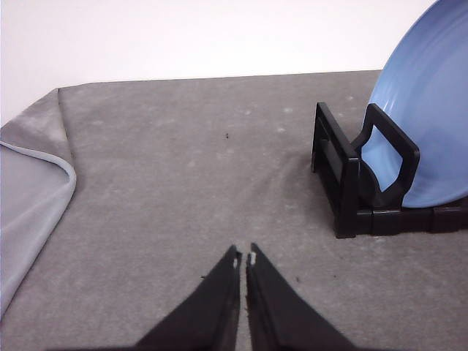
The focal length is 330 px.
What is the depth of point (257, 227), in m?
0.307
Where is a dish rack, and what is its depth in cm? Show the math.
Pixel: (364, 210)
Edge pixels: (386, 113), (392, 234)
Apparent span = √((392 - 386)² + (234 - 113)²) = 121 px
Physical span ≈ 11.1 cm
Depth = focal length · physical span / apparent span = 330 · 11.1 / 121 = 30.3 cm
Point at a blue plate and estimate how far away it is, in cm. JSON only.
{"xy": [421, 85], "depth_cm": 33.9}
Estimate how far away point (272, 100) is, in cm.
57.8
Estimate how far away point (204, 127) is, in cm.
50.0
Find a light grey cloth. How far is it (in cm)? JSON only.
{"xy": [172, 190], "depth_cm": 36.4}
